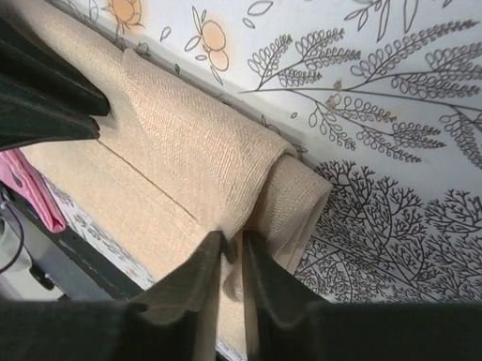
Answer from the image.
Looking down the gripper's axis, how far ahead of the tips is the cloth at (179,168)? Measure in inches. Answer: Around 1 inch forward.
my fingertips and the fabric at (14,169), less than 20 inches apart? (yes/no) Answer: Yes
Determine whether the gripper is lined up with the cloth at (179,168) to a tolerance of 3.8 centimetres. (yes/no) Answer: Yes
